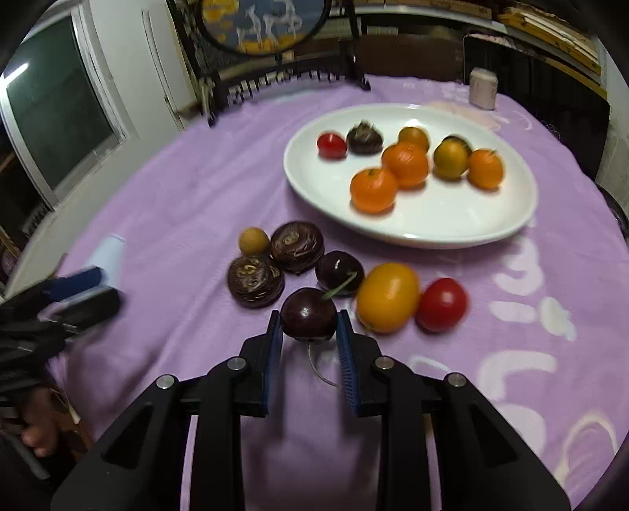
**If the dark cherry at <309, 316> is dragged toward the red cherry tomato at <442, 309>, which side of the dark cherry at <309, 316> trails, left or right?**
left

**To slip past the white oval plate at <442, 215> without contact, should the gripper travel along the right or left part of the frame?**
left

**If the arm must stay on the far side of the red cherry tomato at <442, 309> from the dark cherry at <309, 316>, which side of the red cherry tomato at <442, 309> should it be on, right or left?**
right

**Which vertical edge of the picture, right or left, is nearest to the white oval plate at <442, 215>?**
right

